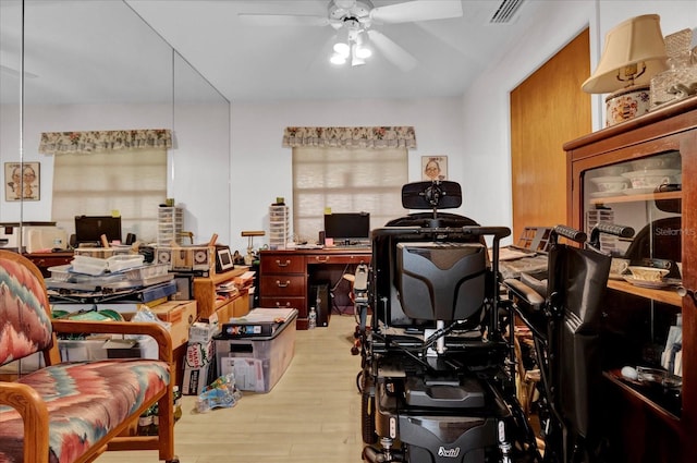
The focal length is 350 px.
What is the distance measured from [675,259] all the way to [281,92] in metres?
3.87

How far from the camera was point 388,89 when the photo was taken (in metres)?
3.98

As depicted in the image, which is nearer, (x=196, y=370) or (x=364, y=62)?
(x=196, y=370)

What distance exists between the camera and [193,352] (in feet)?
7.08

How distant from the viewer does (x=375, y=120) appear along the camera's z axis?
4305mm

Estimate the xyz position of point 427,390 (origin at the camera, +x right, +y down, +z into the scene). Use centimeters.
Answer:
(27, 55, 120)

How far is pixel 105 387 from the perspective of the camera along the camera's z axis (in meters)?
1.13

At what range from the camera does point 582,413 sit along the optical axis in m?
0.84

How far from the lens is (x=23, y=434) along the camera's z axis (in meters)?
0.86

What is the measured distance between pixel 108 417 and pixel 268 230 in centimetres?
336

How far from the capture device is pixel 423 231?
134cm

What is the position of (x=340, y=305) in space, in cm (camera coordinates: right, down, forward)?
(-10, 93, 436)

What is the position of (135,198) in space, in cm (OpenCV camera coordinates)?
(-181, -28, 295)

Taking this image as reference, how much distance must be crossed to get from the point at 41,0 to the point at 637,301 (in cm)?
349

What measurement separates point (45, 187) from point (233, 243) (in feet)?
7.60

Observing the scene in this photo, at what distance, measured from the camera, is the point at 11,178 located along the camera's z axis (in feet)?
5.91

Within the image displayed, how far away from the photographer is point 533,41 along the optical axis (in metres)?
2.63

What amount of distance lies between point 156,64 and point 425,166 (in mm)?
3000

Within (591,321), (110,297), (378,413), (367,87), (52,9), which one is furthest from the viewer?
(367,87)

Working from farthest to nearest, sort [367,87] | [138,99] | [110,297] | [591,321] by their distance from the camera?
1. [367,87]
2. [138,99]
3. [110,297]
4. [591,321]

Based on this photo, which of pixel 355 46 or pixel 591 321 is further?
pixel 355 46

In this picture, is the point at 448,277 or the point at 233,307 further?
the point at 233,307

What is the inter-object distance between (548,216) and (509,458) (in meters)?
1.95
